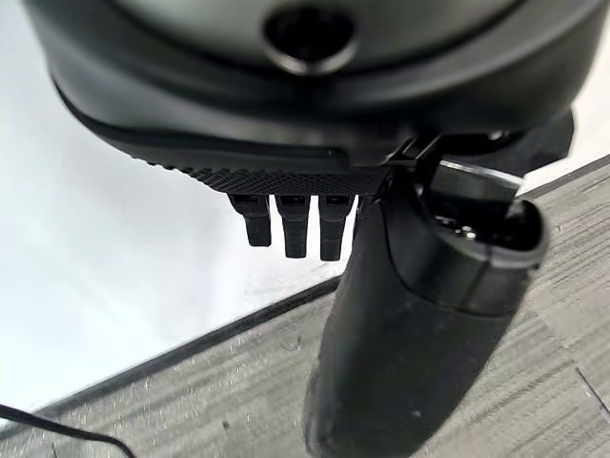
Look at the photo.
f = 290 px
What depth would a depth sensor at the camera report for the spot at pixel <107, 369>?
49.7 centimetres.

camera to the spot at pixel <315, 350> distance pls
55.1 centimetres.

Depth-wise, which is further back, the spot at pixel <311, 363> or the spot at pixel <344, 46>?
The spot at pixel <311, 363>.

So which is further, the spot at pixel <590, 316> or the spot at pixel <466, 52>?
The spot at pixel <590, 316>.

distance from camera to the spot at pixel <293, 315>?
57.7 centimetres.

